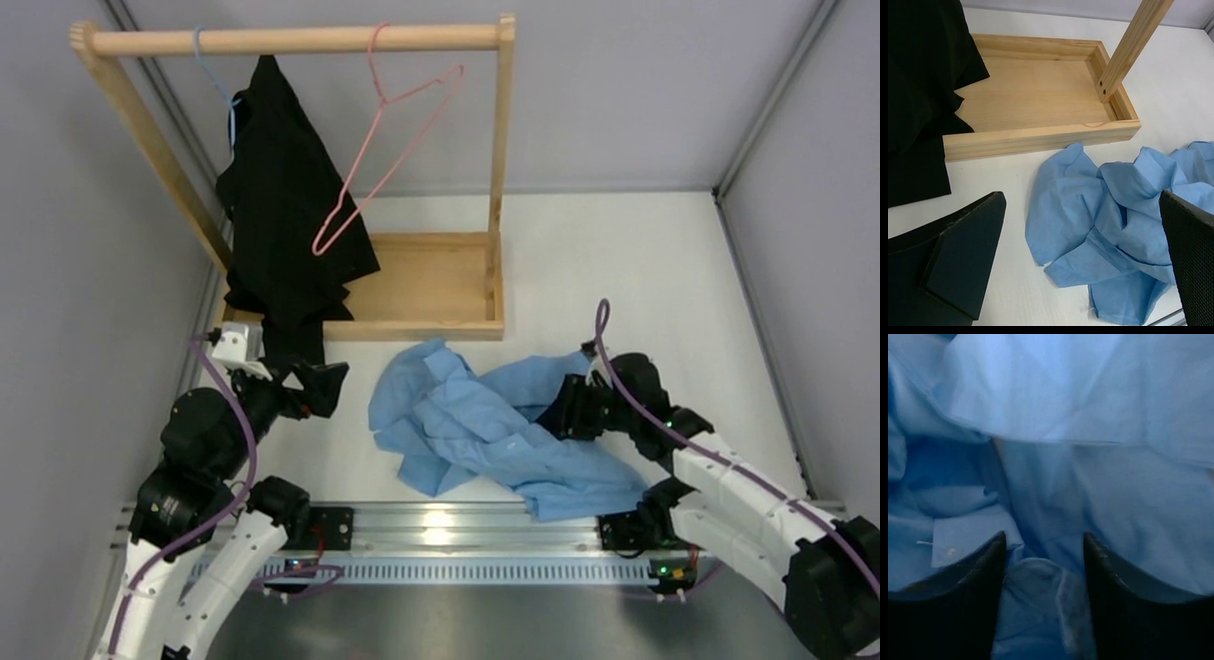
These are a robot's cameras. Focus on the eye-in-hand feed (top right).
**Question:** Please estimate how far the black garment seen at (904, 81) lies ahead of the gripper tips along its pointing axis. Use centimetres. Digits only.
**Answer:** 13.0

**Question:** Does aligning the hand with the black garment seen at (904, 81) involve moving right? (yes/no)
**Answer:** no

